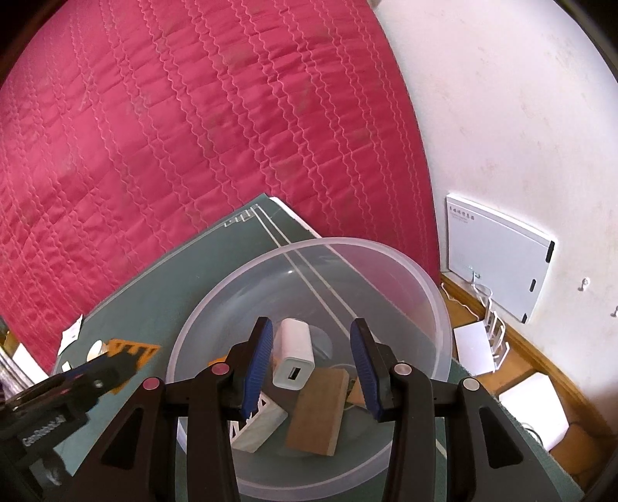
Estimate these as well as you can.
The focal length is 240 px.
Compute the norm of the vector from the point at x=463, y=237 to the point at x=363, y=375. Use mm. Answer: 800
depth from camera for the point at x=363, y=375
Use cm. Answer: 9
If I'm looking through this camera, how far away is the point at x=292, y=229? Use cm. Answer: 36
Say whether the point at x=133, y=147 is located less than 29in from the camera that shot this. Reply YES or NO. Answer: YES
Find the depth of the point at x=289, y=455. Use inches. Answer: 5
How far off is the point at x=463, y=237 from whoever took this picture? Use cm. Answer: 69
